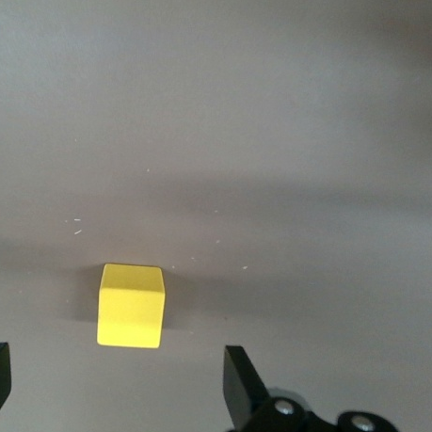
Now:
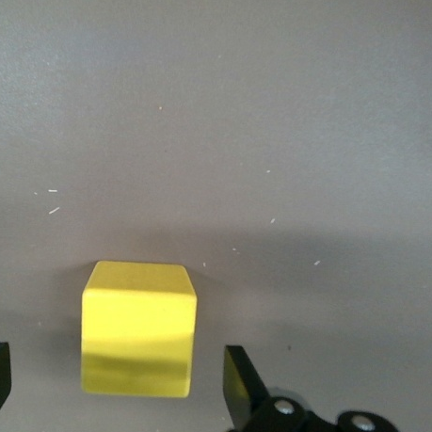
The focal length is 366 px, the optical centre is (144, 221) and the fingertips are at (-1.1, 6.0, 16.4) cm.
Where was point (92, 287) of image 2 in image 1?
[104, 287]
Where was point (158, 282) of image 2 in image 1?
[143, 282]
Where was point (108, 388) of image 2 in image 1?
[113, 343]
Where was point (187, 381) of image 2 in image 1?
[158, 340]
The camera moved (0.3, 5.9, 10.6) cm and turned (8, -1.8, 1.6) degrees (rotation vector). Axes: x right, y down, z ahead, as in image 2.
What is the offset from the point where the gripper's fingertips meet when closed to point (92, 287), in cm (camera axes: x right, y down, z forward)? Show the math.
Match in image 1: (104, 287)
Lens distortion: small
Corrected for the turn = (104, 287) rotated by (-8, 1.8, -1.6) degrees = (117, 342)
Shift in y = 342 − 287 = 55 px
Pixels from centre = 342 − 221 = 121 px
Depth = (focal length × move down − pixels from centre × move ahead) / shift = (366 × 5.9 − 121 × 10.6) / 55 = (2159.4 − 1282.6) / 55 = 876.8 / 55 = 15.9 cm
Right of the camera = (x − centre x) × depth / focal length = (92 − 144) × 15.9 / 366 = -2.3 cm
Down from the camera = (y − centre y) × depth / focal length = (287 − 221) × 15.9 / 366 = 2.9 cm
From the fingertips = (right, down, depth) − fingertips = (-2.3, 2.9, 15.9) − (-1.1, 6.0, 16.4) = (-1.2, -3.1, -0.5) cm
Between the fingers? no
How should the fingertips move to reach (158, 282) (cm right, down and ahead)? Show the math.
Match in image 1: (143, 282)
Lens distortion: small
Corrected for the turn = (143, 282) rotated by (-8, 1.8, -1.6) degrees = (157, 336)
Shift in y = 336 − 282 = 54 px
Pixels from centre = 336 − 221 = 115 px
Depth = (focal length × move down − pixels from centre × move ahead) / shift = (366 × 5.9 − 115 × 10.6) / 54 = (2159.4 − 1219) / 54 = 940.4 / 54 = 17.4 cm
Right of the camera = (x − centre x) × depth / focal length = (158 − 144) × 17.4 / 366 = 0.7 cm
Down from the camera = (y − centre y) × depth / focal length = (282 − 221) × 17.4 / 366 = 2.9 cm
From the fingertips = (right, down, depth) − fingertips = (0.7, 2.9, 17.4) − (-1.1, 6.0, 16.4) = (1.8, -3.1, 1.0) cm
Between the fingers? no
